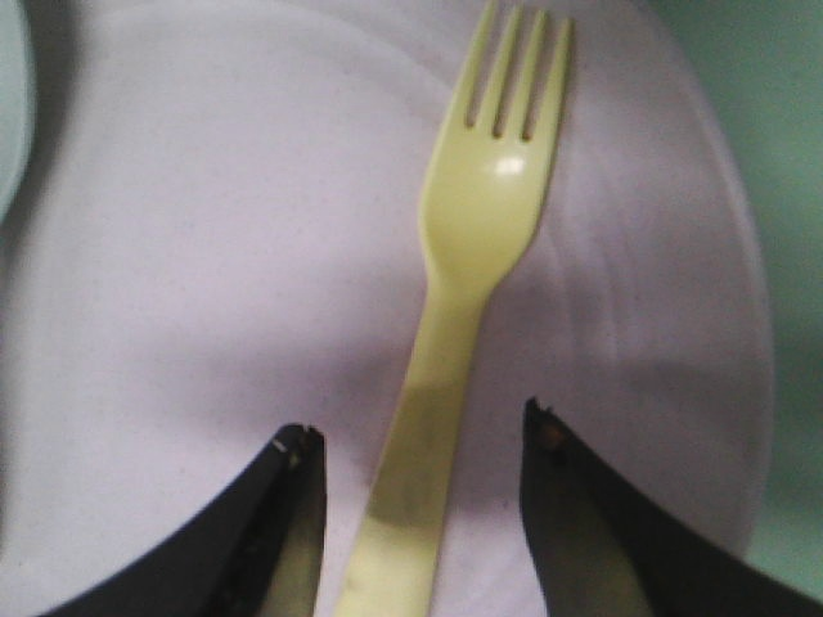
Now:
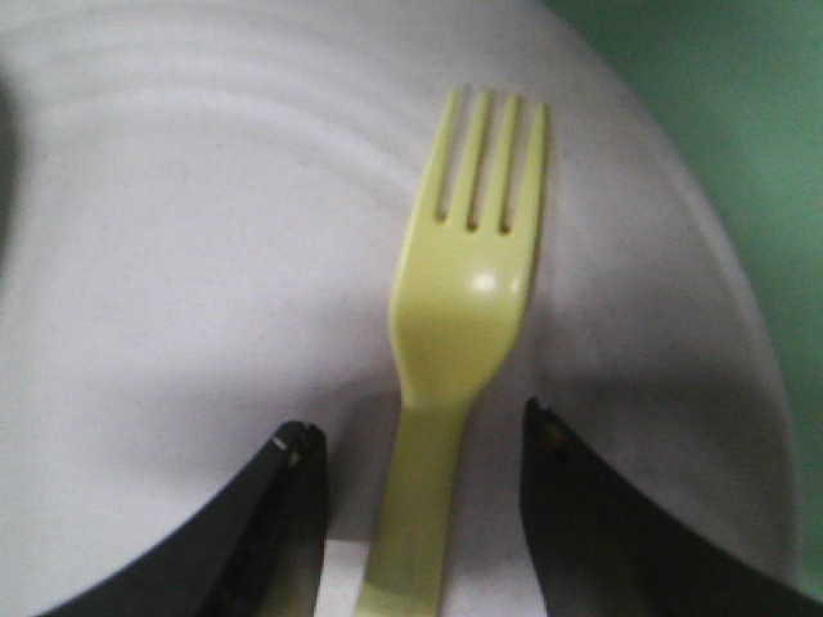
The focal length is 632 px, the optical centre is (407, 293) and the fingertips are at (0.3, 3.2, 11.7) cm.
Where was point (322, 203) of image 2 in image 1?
[361, 110]
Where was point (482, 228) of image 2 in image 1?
[506, 135]
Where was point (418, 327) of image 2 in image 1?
[444, 222]
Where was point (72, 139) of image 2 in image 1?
[132, 37]
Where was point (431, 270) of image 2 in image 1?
[458, 173]
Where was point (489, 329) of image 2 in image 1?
[509, 225]
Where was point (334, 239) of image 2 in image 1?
[371, 144]
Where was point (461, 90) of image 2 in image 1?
[493, 7]
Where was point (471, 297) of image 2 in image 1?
[492, 197]
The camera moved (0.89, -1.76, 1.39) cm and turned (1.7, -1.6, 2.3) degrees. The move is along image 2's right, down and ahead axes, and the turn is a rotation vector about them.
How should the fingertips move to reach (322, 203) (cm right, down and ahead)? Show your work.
In image 1: (361, 110)
Lens distortion: small
With the camera's turn undone = (361, 110) rotated by (-1.7, 1.6, -2.3) degrees = (372, 132)
Shift in y = 132 − 203 = -71 px
Pixels from centre = 132 − 293 = -161 px
Depth = (focal length × move down − pixels from centre × move ahead) ÷ shift = (632 × (-1.76) − (-161) × 1.39) ÷ (-71) = (-1112.32 − (-223.79)) ÷ (-71) = -888.53 ÷ (-71) = 12.5 cm
Right of the camera = (x − centre x) × depth ÷ focal length = (322 − 407) × 12.5 ÷ 632 = -1.7 cm
Down from the camera = (y − centre y) × depth ÷ focal length = (203 − 293) × 12.5 ÷ 632 = -1.8 cm
From the fingertips = (right, down, depth) − fingertips = (-1.7, -1.8, 12.5) − (0.3, 3.2, 11.7) = (-2.0, -5.0, 0.8) cm
Between the fingers? no
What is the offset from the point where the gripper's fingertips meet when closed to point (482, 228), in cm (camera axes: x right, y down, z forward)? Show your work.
In image 1: (506, 135)
Lens distortion: small
With the camera's turn undone = (506, 135) rotated by (-1.7, 1.6, -2.3) degrees = (517, 150)
Shift in y = 150 − 228 = -78 px
Pixels from centre = 150 − 293 = -143 px
Depth = (focal length × move down − pixels from centre × move ahead) ÷ shift = (632 × (-1.76) − (-143) × 1.39) ÷ (-78) = (-1112.32 − (-198.77)) ÷ (-78) = -913.55 ÷ (-78) = 11.7 cm
Right of the camera = (x − centre x) × depth ÷ focal length = (482 − 407) × 11.7 ÷ 632 = 1.4 cm
Down from the camera = (y − centre y) × depth ÷ focal length = (228 − 293) × 11.7 ÷ 632 = -1.2 cm
From the fingertips = (right, down, depth) − fingertips = (1.4, -1.2, 11.7) − (0.3, 3.2, 11.7) = (1.1, -4.4, 0.0) cm
Between the fingers? no
